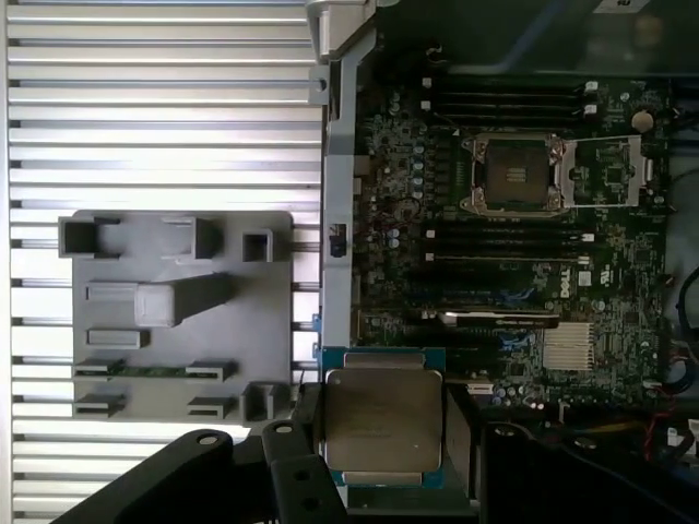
Which is further into the scene, the grey fixture plate located at (179, 317) or pixel (507, 90)?
Looks like pixel (507, 90).

Which is further into the scene, the cpu located at (383, 425) or pixel (177, 46)?
Looks like pixel (177, 46).

What depth does the camera see pixel (97, 68) at?
42 centimetres or so.

Give me the range from the camera to pixel (587, 336).
It's roughly 40 centimetres from the lens.

Any idea how far the grey fixture plate located at (179, 317) is from pixel (507, 90)?
About 34 centimetres apart.

How far is pixel (97, 68) to the cpu located at (383, 425)?
Approximately 45 centimetres.

Report the depth value at pixel (275, 253).
Looks like 40 centimetres.

Pixel (587, 336) and pixel (177, 46): distance?
About 48 centimetres.

